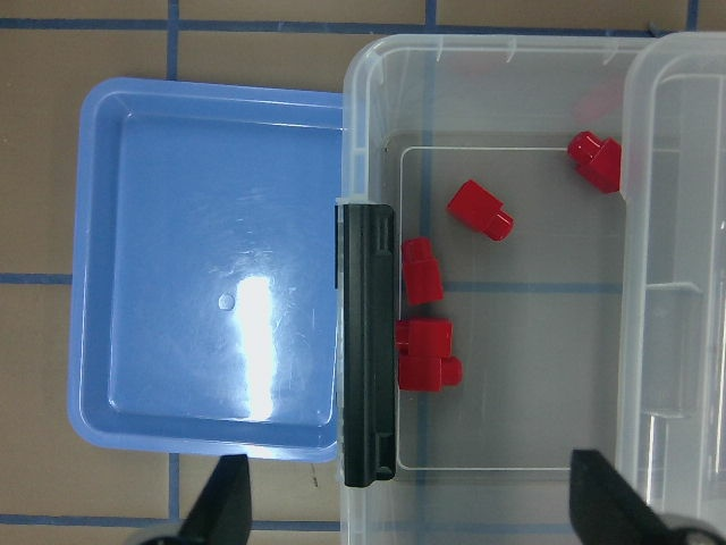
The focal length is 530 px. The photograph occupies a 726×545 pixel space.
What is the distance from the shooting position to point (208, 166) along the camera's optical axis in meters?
0.493

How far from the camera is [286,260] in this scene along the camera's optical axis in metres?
0.498

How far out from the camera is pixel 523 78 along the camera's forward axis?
1.187 feet

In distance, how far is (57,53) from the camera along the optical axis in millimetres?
488

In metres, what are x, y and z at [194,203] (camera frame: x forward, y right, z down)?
(0.495, -0.161, -0.067)

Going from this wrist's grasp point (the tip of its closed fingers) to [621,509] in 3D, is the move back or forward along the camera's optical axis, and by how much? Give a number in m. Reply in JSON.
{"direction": "back", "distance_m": 0.045}

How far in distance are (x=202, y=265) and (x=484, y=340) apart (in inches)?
10.90

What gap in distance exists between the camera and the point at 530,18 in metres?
0.488

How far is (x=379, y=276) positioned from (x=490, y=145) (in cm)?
22.9

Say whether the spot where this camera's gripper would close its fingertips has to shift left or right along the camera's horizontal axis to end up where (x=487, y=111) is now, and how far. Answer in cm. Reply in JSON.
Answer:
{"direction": "right", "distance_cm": 8.8}

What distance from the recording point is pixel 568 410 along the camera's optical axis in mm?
504

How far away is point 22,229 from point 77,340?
0.123 meters

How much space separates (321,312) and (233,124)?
194mm

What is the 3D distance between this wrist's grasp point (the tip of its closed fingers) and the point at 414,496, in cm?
38.3

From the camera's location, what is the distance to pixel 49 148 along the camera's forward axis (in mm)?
493

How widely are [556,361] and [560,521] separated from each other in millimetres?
158

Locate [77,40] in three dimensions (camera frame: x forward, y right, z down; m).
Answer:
(0.487, -0.268, -0.218)

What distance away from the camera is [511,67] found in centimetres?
34.1

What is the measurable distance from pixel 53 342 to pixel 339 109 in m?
0.349

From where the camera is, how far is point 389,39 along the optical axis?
320 mm

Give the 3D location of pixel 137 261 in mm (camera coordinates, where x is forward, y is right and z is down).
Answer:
(497, -216, -12)

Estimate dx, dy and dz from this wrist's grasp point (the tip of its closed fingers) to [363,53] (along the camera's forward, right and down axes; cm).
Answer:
(16.1, -1.4, -19.2)
